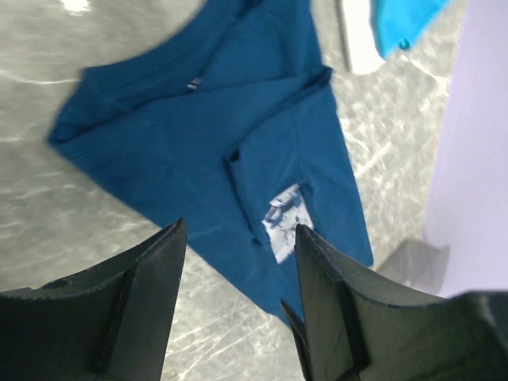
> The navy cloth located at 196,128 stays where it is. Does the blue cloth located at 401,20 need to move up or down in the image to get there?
Down.
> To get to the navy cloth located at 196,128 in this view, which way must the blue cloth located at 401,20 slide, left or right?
Left.
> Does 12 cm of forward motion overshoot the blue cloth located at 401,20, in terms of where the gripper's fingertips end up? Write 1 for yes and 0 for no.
0
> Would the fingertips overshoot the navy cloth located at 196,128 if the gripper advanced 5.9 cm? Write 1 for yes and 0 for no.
0
